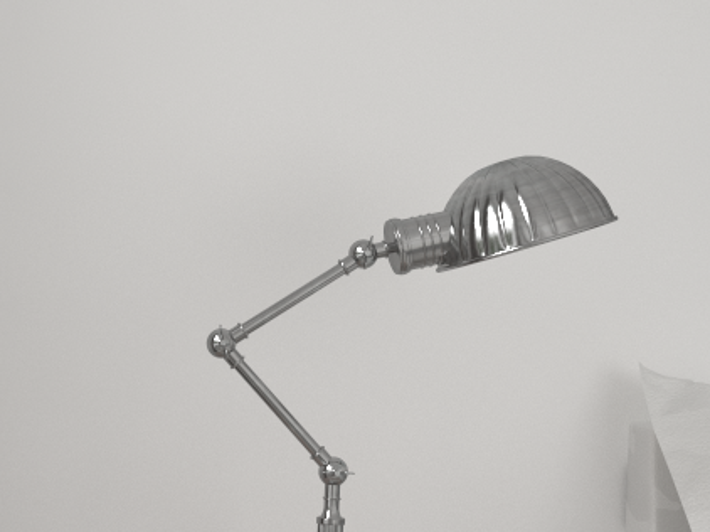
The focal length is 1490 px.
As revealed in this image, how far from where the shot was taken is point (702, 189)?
2.46 metres

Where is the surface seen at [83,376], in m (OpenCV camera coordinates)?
(-0.39, 0.16, 2.15)

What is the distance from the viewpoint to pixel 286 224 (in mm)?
2251

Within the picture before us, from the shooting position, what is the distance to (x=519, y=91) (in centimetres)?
237

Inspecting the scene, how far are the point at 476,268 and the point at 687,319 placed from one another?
1.21 ft

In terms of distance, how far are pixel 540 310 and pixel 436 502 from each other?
34 centimetres

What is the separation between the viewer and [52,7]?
2165 mm

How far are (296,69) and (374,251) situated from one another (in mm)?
582

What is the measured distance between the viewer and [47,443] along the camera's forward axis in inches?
83.8

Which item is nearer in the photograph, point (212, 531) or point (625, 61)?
point (212, 531)

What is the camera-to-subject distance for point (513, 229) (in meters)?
1.72

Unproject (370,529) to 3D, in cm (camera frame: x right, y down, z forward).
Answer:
(2, 40, 226)

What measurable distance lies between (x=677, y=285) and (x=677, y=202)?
0.13 m

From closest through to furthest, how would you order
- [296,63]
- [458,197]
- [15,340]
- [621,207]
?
[458,197], [15,340], [296,63], [621,207]

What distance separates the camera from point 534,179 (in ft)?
5.73

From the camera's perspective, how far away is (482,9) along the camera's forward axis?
7.75 ft

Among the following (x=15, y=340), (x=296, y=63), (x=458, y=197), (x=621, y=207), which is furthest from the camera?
(x=621, y=207)

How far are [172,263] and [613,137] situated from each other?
75cm

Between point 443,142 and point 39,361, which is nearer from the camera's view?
point 39,361

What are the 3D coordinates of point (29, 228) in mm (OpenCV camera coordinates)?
(-471, -55, 2137)

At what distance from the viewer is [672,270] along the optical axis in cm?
243

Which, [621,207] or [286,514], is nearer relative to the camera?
[286,514]

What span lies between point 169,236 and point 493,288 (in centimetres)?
52
